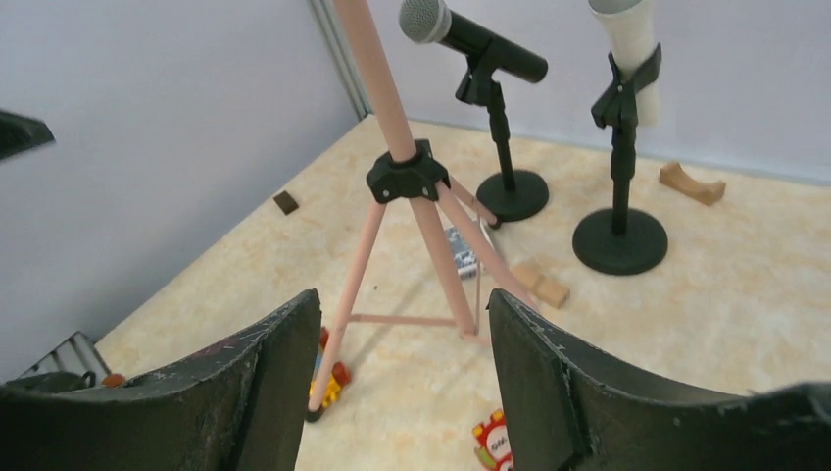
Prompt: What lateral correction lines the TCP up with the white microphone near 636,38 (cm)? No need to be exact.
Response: 19 cm to the right or so.

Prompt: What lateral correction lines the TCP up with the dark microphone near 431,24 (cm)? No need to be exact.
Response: 2 cm to the right or so.

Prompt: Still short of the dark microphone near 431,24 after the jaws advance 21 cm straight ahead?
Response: Yes.

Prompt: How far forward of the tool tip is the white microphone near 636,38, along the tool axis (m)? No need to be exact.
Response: Looks like 0.27 m.

